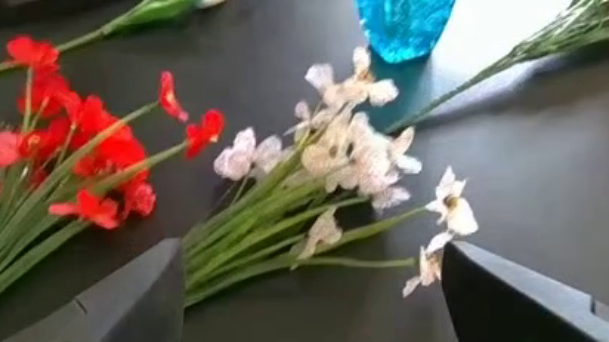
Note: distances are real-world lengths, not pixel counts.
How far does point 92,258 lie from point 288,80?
201mm

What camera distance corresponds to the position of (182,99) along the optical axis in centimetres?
38.1

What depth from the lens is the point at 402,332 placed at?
0.227 meters

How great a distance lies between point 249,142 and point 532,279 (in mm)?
213

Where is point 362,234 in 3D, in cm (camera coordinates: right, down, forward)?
(3.1, 3.5, 26.2)

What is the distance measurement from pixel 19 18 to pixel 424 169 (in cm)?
46.7

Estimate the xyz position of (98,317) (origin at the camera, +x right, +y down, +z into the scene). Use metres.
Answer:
(-0.030, 0.021, 0.067)

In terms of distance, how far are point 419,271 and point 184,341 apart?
0.124 metres

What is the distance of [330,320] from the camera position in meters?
0.234

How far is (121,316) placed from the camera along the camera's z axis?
6.8cm

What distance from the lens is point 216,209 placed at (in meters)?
0.292

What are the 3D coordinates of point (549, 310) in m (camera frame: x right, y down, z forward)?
(0.038, 0.021, 0.074)

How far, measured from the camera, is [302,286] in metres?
0.249

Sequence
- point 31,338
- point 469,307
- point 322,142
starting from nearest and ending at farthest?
point 31,338 < point 469,307 < point 322,142

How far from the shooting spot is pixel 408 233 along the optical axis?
0.881ft

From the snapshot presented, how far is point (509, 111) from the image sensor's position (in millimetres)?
337

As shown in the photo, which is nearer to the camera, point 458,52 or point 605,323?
point 605,323

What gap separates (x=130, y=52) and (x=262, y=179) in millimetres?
255

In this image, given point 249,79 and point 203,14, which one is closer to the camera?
point 249,79

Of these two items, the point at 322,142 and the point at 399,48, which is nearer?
the point at 322,142

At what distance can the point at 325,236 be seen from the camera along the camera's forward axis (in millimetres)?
249

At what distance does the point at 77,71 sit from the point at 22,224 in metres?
0.213

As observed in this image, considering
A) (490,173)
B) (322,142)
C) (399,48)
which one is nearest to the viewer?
(322,142)
